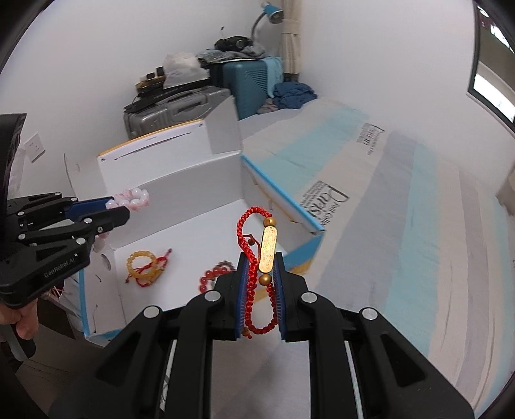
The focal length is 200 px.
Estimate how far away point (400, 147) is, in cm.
71.4
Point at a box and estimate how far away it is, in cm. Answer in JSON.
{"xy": [199, 198], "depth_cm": 39.3}
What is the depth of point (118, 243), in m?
0.331
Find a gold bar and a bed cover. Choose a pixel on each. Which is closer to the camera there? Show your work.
Gold bar: at (269, 239), depth ≈ 12.0 cm
Bed cover: at (417, 243), depth ≈ 39.4 cm
Compare the depths: 12.0 < 39.4
Answer: gold bar
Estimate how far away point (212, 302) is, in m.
0.074
